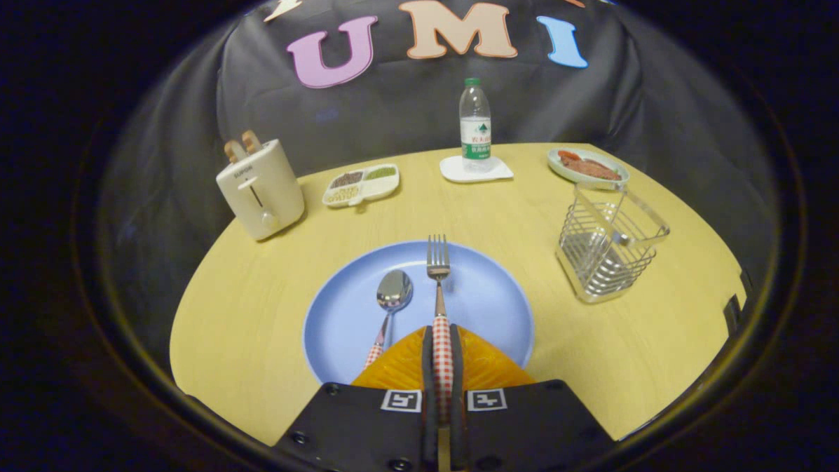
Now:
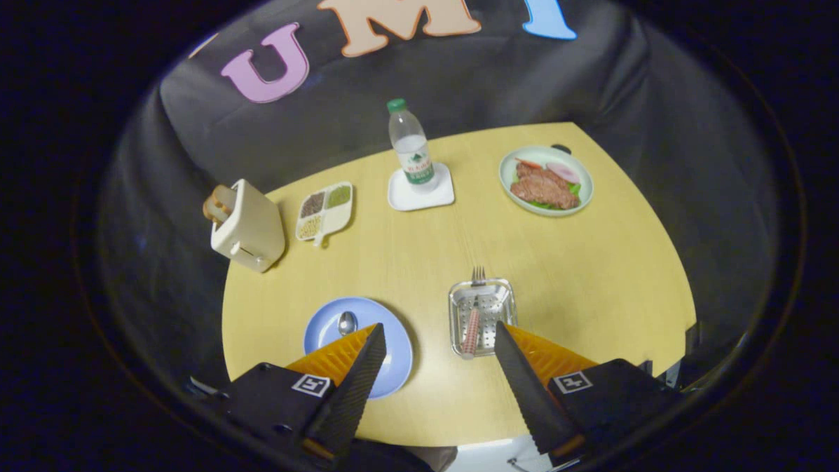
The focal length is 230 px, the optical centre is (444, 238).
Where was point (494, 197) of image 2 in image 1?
[547, 177]
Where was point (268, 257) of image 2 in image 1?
[279, 217]
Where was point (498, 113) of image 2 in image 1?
[527, 130]
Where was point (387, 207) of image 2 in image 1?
[440, 181]
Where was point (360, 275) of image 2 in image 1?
[412, 233]
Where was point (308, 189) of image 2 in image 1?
[338, 173]
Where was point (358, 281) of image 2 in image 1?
[409, 239]
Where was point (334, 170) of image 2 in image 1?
[369, 162]
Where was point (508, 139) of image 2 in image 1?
[540, 148]
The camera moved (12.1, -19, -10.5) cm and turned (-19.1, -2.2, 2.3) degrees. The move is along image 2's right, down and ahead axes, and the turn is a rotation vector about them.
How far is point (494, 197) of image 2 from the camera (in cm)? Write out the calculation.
Match in image 1: (547, 177)
Lens distortion: too large to triangulate
Estimated depth ≈ 45.8 cm
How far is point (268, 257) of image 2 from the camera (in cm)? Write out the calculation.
Match in image 1: (279, 217)
Lens distortion: too large to triangulate
Estimated depth ≈ 41.8 cm
